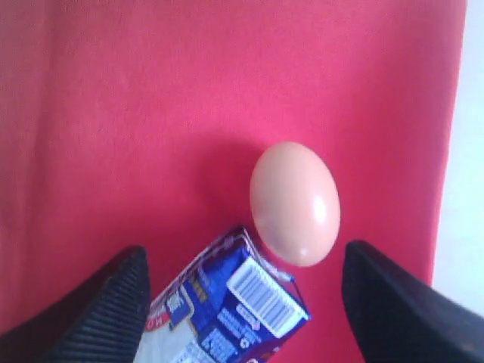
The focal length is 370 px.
Input: Can you estimate how long the egg at [295, 203] is? Roughly is fine. Tell me briefly.
Output: Judging from the image, the egg at [295, 203] is about 6 centimeters long.
Input: To grasp the egg at [295, 203], what opening width is needed? Roughly is fine. Tell me briefly.
Output: The egg at [295, 203] is roughly 4 centimeters across.
Input: Let me check the distance from the milk carton at [228, 310] to the egg at [295, 203]. Roughly is fine. Tell me briefly.
Output: The distance separating the milk carton at [228, 310] and the egg at [295, 203] is roughly 5 centimeters.
